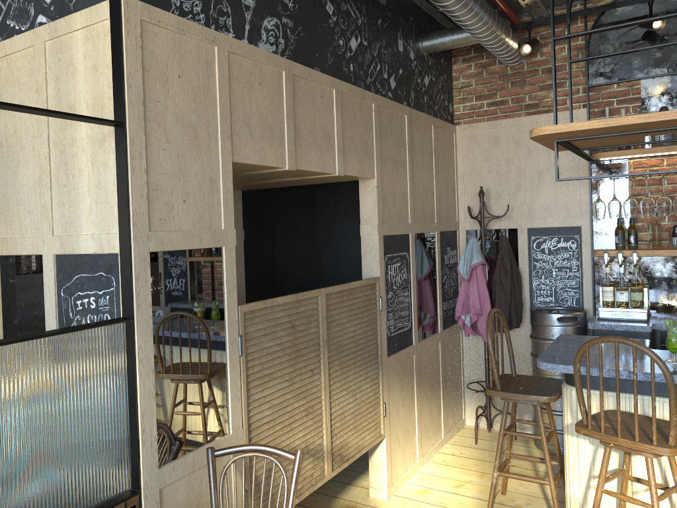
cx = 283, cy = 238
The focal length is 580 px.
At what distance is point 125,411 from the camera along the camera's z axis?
6.54ft

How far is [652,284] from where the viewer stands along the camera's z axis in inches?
163

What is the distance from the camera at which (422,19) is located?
14.3ft

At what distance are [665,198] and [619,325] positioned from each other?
4.50 ft

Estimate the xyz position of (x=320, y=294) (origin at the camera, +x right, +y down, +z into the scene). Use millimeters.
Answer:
(195, 283, 3000)

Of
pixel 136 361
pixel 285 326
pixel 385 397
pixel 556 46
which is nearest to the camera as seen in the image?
pixel 136 361

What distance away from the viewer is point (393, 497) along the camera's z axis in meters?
3.67

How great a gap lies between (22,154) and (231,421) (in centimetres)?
138

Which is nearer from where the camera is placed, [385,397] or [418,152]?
[385,397]

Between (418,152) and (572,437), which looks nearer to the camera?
(572,437)

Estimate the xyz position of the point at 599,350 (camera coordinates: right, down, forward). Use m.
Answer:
(1.39, 0.49, 2.56)

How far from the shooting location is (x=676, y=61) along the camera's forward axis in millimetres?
4025

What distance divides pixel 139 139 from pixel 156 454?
1.10 meters

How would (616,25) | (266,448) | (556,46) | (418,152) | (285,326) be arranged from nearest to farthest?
1. (266,448)
2. (285,326)
3. (616,25)
4. (418,152)
5. (556,46)

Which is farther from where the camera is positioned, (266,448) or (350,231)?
(350,231)

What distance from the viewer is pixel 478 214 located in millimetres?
4540

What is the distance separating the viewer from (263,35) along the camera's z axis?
2.67 m

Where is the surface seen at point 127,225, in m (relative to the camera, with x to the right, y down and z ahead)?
(-0.53, -0.05, 1.98)

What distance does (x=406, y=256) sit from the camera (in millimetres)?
3975

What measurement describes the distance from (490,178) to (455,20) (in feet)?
5.24

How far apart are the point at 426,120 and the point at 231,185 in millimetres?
2372

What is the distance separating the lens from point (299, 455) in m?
2.10

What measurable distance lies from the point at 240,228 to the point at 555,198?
2428 mm
